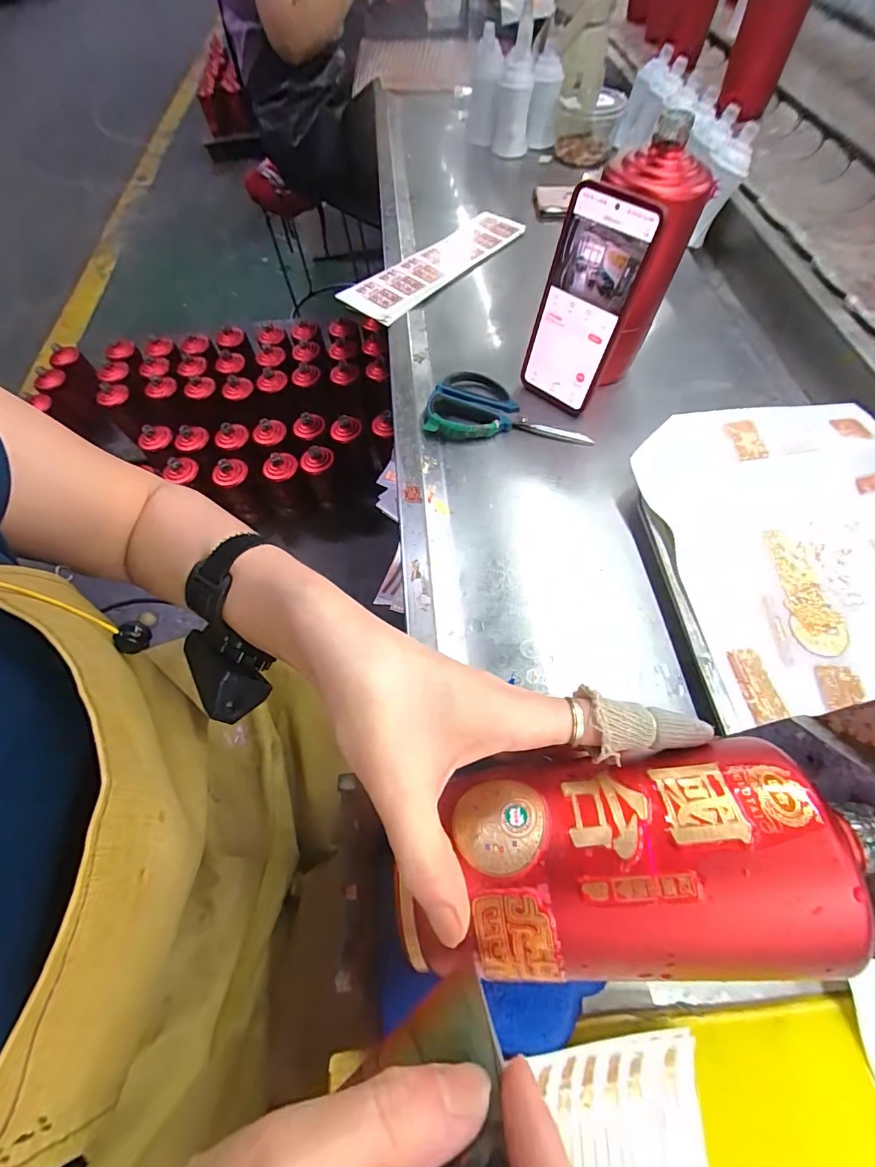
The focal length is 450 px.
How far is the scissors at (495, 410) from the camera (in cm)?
45.1
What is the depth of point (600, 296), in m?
0.393
